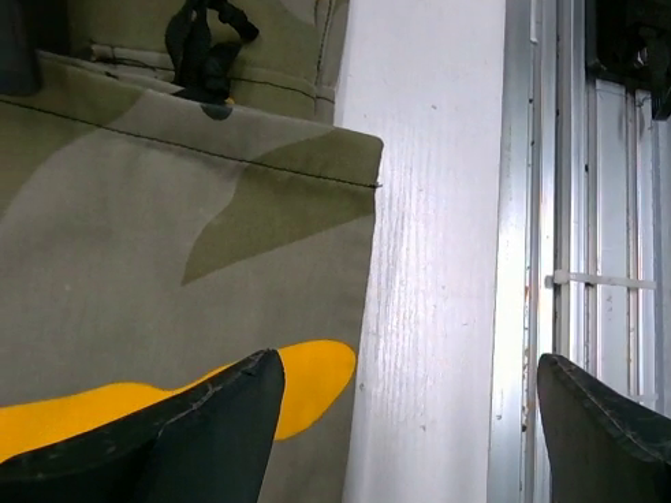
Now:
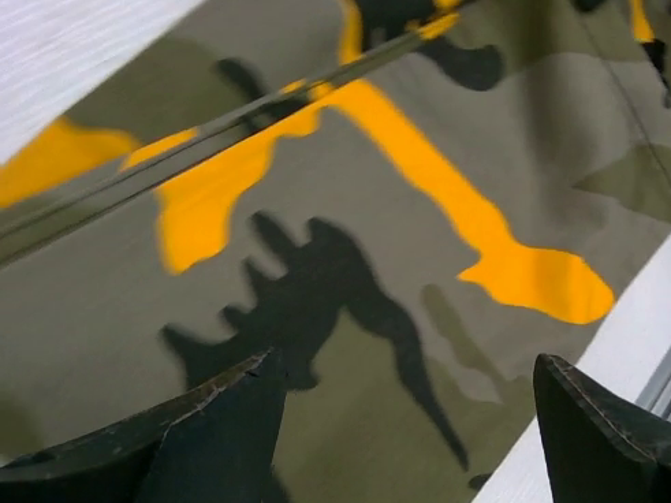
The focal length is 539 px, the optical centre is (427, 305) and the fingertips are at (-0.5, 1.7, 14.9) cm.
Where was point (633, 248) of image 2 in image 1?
[337, 274]
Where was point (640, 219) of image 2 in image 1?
[322, 237]
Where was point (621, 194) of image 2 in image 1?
[263, 241]
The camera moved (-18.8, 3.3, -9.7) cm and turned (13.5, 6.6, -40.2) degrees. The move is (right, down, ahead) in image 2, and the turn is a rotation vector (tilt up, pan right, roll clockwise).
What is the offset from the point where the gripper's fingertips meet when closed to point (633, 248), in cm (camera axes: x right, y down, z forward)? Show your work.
Same point in image 1: (337, 274)
Lens distortion: small
Corrected for the turn = (337, 274) rotated by (-13.5, -6.6, 40.2) degrees = (276, 319)
Disparity in x = 276 - 633 = -357 px
Pixels from centre = 276 - 427 = -151 px
Depth = (focal length × move right - pixels from centre × move ahead) / disparity = (539 × (-18.8) - (-151) × (-9.7)) / (-357) = (-10133.2 - 1464.7) / (-357) = -11597.9 / (-357) = 32.5 cm
Right of the camera = (x - centre x) × depth / focal length = (633 - 427) × 32.5 / 539 = 12.4 cm
Down from the camera = (y - centre y) × depth / focal length = (248 - 305) × 32.5 / 539 = -3.4 cm
From the fingertips = (right, down, depth) - fingertips = (12.4, -3.4, 32.5) - (-0.5, 1.7, 14.9) = (12.9, -5.1, 17.6) cm
Between the fingers? no
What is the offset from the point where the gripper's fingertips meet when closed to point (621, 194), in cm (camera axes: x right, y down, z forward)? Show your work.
Same point in image 1: (263, 241)
Lens distortion: small
Corrected for the turn = (263, 241) rotated by (-13.5, -6.6, 40.2) degrees = (242, 245)
Disparity in x = 242 - 621 = -379 px
Pixels from centre = 242 - 427 = -185 px
Depth = (focal length × move right - pixels from centre × move ahead) / disparity = (539 × (-18.8) - (-185) × (-9.7)) / (-379) = (-10133.2 - 1794.5) / (-379) = -11927.7 / (-379) = 31.5 cm
Right of the camera = (x - centre x) × depth / focal length = (621 - 427) × 31.5 / 539 = 11.3 cm
Down from the camera = (y - centre y) × depth / focal length = (194 - 305) × 31.5 / 539 = -6.5 cm
From the fingertips = (right, down, depth) - fingertips = (11.3, -6.5, 31.5) - (-0.5, 1.7, 14.9) = (11.8, -8.2, 16.6) cm
Between the fingers? no
